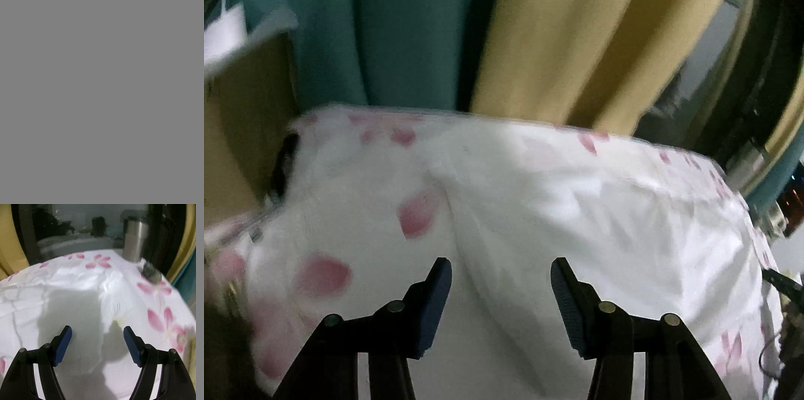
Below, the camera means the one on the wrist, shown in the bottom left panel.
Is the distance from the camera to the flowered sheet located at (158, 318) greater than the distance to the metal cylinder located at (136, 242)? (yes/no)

no

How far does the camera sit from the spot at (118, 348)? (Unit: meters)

0.122 meters

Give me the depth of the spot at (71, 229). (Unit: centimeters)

42.0 centimeters

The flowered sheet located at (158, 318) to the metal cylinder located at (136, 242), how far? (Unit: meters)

0.234 meters

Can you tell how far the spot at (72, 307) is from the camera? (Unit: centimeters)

17.3 centimeters

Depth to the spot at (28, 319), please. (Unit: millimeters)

156 millimeters

